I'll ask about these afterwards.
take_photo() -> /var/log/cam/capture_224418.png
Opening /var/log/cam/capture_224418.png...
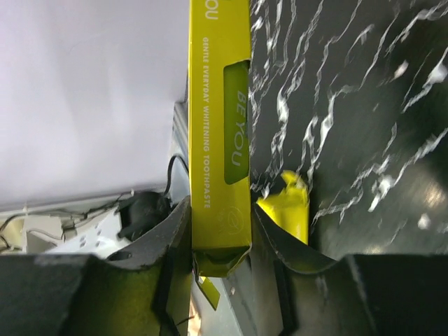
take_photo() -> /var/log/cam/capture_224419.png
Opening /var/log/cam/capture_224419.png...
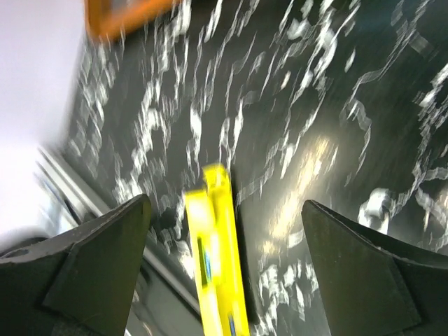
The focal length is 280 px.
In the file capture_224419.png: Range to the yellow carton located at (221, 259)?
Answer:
11.3 inches.
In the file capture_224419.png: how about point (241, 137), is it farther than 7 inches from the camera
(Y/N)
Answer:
Y.
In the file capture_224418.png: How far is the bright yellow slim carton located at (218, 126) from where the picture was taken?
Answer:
Somewhere near 5.3 inches.
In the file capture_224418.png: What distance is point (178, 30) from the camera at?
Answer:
The depth is 21.7 inches.
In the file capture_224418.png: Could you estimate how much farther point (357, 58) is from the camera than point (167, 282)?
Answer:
Looks like 4.9 inches.
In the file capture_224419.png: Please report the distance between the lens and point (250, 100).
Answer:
11.4 inches or so.
